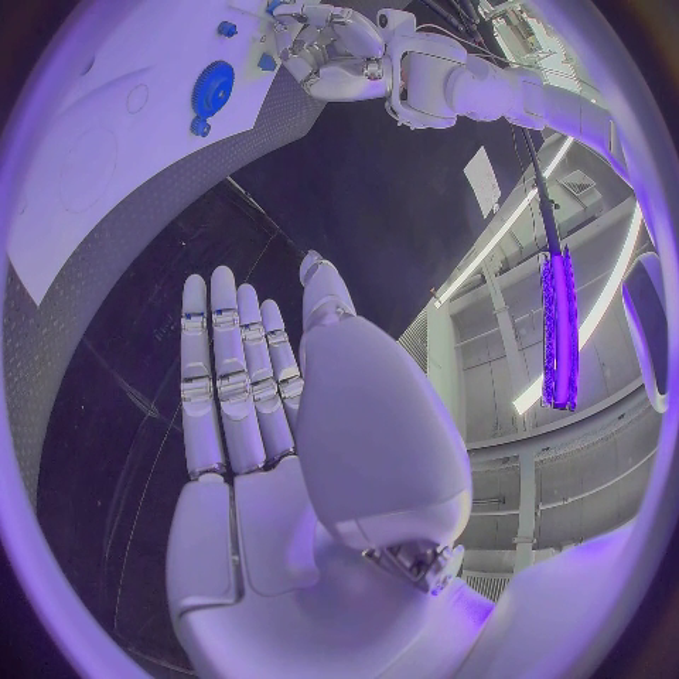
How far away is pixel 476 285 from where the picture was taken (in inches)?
95.49

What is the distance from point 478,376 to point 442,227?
222.4cm

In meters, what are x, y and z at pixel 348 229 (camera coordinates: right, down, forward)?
(0.081, -0.473, 0.966)

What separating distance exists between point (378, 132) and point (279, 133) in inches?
24.63

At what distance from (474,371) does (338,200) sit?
270.9cm

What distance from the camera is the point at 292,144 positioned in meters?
0.728

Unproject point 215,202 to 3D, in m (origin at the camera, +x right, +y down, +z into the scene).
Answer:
(-0.534, -0.493, 0.680)

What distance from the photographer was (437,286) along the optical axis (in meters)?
1.147

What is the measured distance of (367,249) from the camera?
102.6cm

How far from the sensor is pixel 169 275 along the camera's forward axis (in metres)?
0.558

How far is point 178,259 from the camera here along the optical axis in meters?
0.583

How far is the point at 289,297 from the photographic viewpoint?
2.857 ft

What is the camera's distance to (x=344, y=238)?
986mm

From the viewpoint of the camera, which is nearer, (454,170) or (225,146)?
(225,146)

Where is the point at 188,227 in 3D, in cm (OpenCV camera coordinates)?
(-60.2, -37.2, 60.2)

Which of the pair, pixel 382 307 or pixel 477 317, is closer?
pixel 382 307

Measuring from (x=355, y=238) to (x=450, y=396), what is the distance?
1.964m

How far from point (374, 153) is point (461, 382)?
2.631 meters

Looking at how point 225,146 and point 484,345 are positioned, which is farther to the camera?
point 484,345

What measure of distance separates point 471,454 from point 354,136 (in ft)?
7.370

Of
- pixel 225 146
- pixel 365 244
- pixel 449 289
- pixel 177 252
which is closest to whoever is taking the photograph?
pixel 225 146

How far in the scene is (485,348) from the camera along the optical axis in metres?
2.295

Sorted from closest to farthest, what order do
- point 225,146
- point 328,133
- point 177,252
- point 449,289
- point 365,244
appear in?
point 225,146, point 177,252, point 328,133, point 365,244, point 449,289
